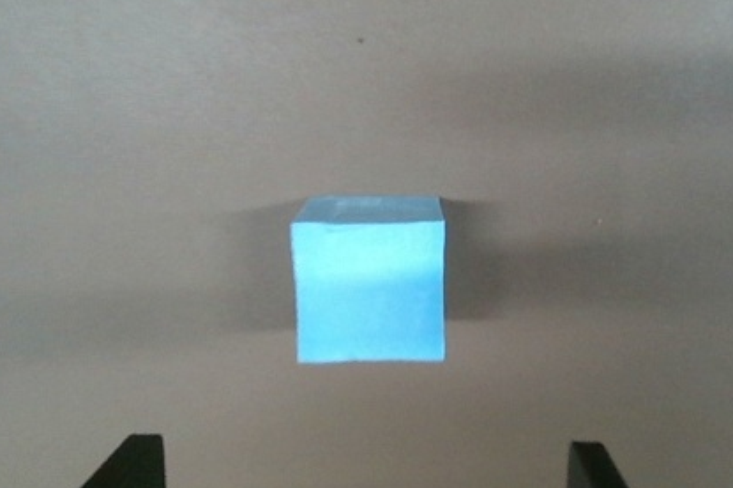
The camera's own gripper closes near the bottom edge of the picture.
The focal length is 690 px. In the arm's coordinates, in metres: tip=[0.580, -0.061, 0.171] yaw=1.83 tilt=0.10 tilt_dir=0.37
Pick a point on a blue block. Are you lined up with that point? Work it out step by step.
Blue block: pixel (368, 280)
Spot straight below the gripper: (380, 329)
Error right in the image ≈ -0.004 m
Error up in the image ≈ 0.020 m
Image right, in the arm's axes = (cos(yaw), sin(yaw)) = (cos(1.83), sin(1.83)) = (-0.256, 0.967)
Image up, in the arm's axes = (-sin(yaw), cos(yaw)) = (-0.967, -0.256)
Move = error right · image right + error up · image up = -0.004 · (-0.256, 0.967) + 0.020 · (-0.967, -0.256) = (-0.018, -0.009) m
Goal = tip + move = (0.580, -0.061) + (-0.018, -0.009) = (0.562, -0.070) m
Length of the move = √((-0.018)² + (-0.009)²) = 0.02012 m
Lined up (within 0.02 m)? 0.02012 ≥ 0.02, so no
